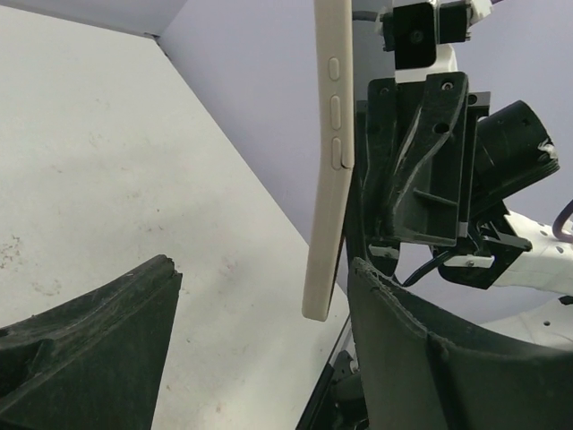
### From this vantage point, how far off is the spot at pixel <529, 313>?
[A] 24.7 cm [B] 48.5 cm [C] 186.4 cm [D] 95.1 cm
B

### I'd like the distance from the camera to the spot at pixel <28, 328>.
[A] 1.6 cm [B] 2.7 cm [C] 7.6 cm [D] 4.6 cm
C

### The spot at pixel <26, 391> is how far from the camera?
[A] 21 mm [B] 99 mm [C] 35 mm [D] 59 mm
D

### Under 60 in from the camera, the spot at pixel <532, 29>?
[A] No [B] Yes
B

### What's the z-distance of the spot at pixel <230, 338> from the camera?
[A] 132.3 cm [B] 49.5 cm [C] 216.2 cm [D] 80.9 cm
B

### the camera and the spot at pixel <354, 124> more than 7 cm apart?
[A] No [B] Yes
B

